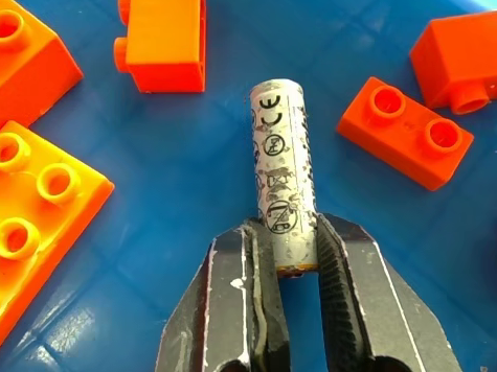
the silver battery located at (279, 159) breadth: 1.3 centimetres
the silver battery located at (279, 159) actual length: 4.6 centimetres
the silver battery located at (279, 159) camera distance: 9.5 centimetres
